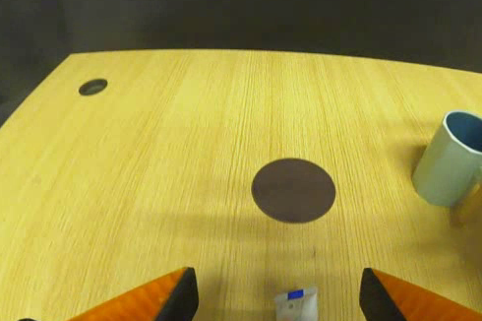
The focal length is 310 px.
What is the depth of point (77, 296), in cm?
19.9
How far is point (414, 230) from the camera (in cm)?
27.0
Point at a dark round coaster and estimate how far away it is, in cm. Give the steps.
Position in the image: (293, 190)
Opposite edges: (251, 190), (335, 190)
Apparent size = 335 - 251 = 84 px
True size ≈ 8.3 cm
Distance from the camera = focal length * true size / apparent size = 310 * 8.3 / 84 = 30.6 cm
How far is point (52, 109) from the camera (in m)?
0.382
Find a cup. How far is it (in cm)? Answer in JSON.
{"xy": [455, 158], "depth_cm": 25.9}
